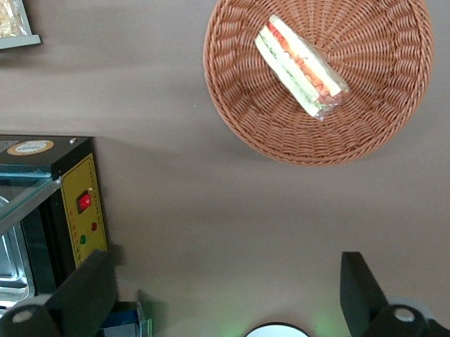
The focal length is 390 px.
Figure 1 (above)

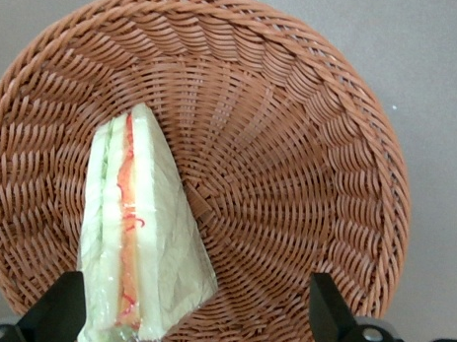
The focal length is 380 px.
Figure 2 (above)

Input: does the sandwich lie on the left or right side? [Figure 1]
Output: right
